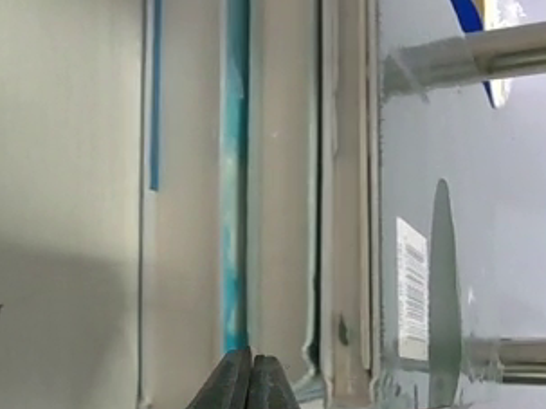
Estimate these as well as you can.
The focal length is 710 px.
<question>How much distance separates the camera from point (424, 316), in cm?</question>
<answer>19.0 cm</answer>
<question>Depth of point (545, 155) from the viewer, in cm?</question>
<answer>63.9 cm</answer>
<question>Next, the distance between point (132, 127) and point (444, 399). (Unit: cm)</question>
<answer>12.0 cm</answer>
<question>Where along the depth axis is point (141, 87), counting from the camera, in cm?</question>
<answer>19.0 cm</answer>
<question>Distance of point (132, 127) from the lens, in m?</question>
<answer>0.185 m</answer>
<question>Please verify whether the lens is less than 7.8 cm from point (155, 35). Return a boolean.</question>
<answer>False</answer>
